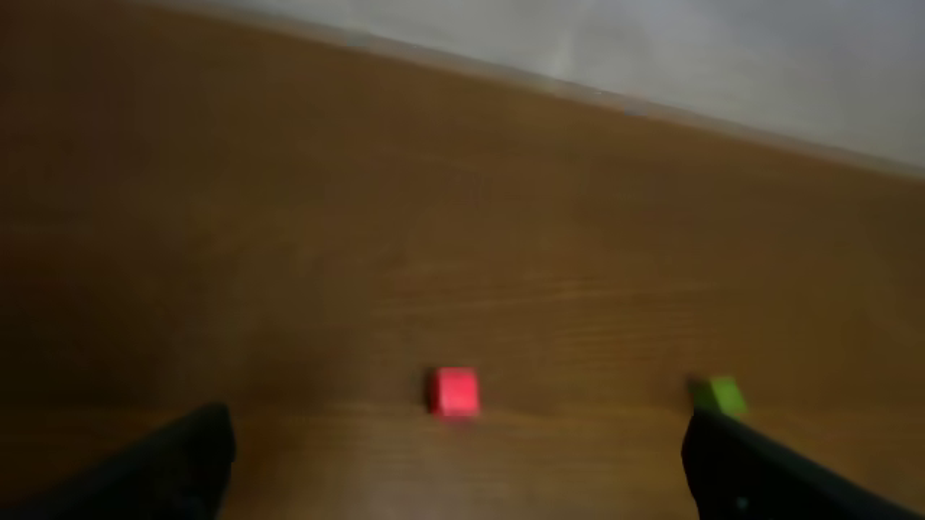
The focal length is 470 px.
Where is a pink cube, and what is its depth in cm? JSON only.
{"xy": [451, 390], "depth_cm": 30.8}
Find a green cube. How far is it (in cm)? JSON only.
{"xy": [719, 396], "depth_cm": 37.6}
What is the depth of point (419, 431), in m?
0.313
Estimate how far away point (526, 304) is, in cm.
39.1
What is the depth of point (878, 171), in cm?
70.6
